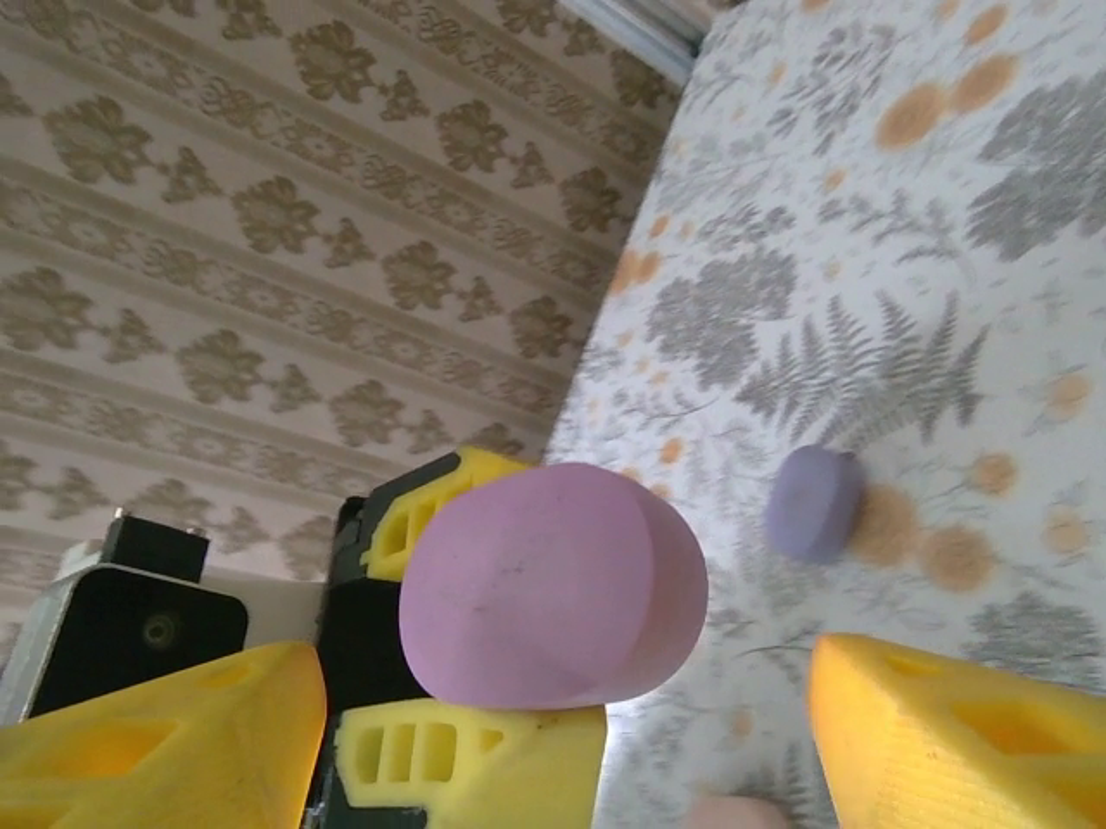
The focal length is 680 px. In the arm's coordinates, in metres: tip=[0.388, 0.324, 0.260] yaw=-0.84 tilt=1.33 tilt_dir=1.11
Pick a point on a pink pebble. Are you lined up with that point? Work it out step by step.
Pink pebble: pixel (555, 594)
Where the gripper would land, going straight down: (633, 684)
Offset right in the picture ≈ -0.006 m
Offset up in the picture ≈ 0.014 m
Picture right, in the arm's axes = (cos(yaw), sin(yaw)) = (cos(-0.84), sin(-0.84)) = (0.667, -0.745)
Picture up, in the arm's axes = (-sin(yaw), cos(yaw)) = (0.745, 0.667)
Move = offset right * picture right + offset up * picture up = -0.006 * (0.667, -0.745) + 0.014 * (0.745, 0.667) = (0.006, 0.014) m
Goal = tip + move = (0.388, 0.324) + (0.006, 0.014) = (0.394, 0.338) m
Length of the move = sqrt(0.006^2 + 0.014^2) = 0.015 m
Lined up (within 0.02 m)? 0.015 < 0.02, so yes
